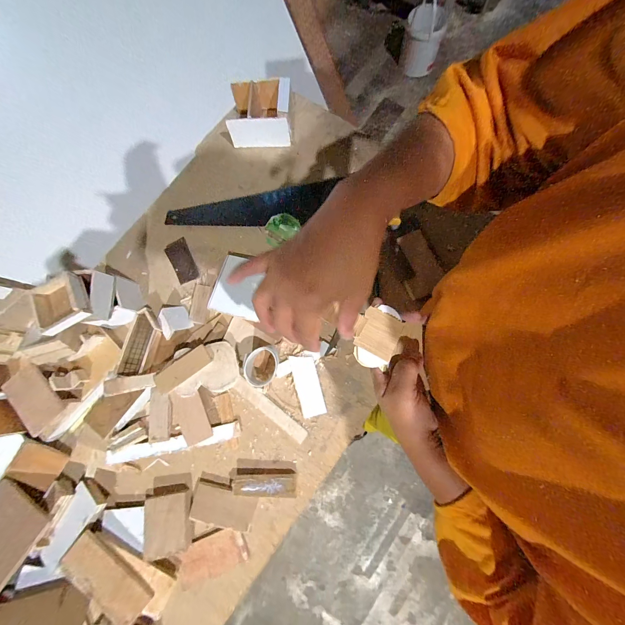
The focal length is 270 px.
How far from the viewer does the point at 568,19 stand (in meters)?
0.194

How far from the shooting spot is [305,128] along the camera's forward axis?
51.4cm

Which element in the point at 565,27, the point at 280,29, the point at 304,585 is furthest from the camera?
the point at 304,585

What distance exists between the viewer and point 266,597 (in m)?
1.074

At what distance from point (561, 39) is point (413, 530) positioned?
4.653 feet

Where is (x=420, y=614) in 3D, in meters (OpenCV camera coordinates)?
(0.411, 1.152, 1.040)

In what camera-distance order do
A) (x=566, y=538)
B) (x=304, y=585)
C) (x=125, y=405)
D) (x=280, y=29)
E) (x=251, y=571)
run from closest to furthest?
(x=566, y=538) → (x=251, y=571) → (x=125, y=405) → (x=280, y=29) → (x=304, y=585)

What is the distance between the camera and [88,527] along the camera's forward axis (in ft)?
1.246

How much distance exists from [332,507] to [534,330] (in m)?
1.219

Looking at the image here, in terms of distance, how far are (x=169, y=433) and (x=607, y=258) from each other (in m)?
0.513

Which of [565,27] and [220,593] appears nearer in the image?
[565,27]

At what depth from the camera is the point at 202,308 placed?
0.446 meters

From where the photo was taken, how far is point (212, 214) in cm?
49.2

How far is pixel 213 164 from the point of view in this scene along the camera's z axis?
518mm

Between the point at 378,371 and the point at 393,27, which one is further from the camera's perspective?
the point at 393,27

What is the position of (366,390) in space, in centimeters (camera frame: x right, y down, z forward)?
(8.3, 12.1, 42.1)

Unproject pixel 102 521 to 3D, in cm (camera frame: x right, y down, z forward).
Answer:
(-30.0, 29.8, 38.8)

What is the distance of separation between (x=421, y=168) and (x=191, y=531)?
0.528 metres

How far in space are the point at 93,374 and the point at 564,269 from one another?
58.5cm

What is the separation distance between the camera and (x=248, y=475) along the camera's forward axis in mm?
395

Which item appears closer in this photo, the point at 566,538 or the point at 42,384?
the point at 566,538

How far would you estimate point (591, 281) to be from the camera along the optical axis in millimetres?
173

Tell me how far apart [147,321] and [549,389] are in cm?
50.6
